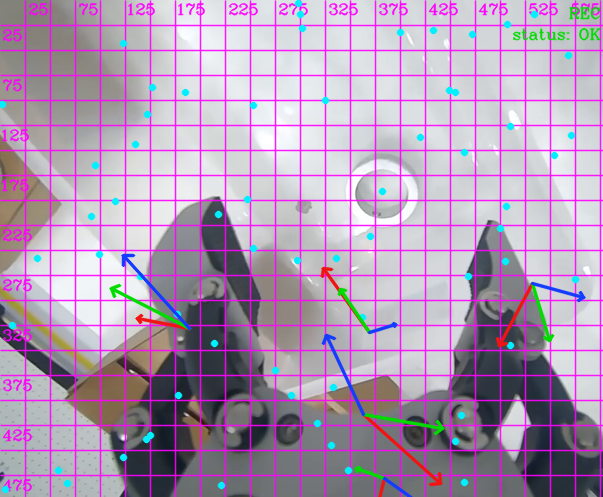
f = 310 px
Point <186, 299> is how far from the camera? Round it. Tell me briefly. Looks like 10 centimetres.
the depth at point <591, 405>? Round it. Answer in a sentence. The depth is 27 centimetres.
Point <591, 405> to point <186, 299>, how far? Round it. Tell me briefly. Close to 40 centimetres.
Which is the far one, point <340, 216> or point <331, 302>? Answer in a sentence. Point <331, 302> is farther.
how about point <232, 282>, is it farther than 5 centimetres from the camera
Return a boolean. True
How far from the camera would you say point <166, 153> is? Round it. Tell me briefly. Maybe 23 centimetres.
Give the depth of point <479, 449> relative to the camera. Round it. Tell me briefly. 5 centimetres, roughly.
